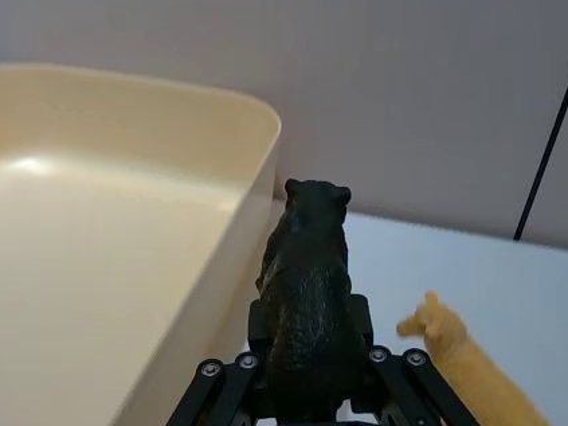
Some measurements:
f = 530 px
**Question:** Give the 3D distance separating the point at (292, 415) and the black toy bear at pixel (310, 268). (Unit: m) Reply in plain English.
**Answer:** Best guess: 0.040 meters.

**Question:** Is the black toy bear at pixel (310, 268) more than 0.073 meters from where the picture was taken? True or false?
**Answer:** True.

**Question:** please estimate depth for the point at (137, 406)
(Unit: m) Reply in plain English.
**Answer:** Roughly 0.188 meters from the viewpoint.

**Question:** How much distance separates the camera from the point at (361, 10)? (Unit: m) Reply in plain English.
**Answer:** Roughly 0.302 meters.

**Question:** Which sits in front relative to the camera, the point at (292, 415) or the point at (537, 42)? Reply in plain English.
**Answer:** Going with the point at (292, 415).

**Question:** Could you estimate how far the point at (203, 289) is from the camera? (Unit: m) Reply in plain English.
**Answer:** 0.234 meters.

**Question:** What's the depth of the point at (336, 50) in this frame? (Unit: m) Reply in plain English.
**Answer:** It's about 0.321 meters away.

